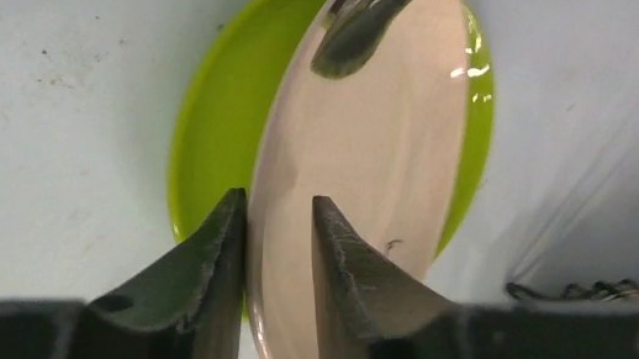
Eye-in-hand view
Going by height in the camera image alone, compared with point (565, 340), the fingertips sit higher.
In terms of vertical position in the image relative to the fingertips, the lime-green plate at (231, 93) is further up.
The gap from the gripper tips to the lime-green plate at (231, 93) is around 60 millimeters.
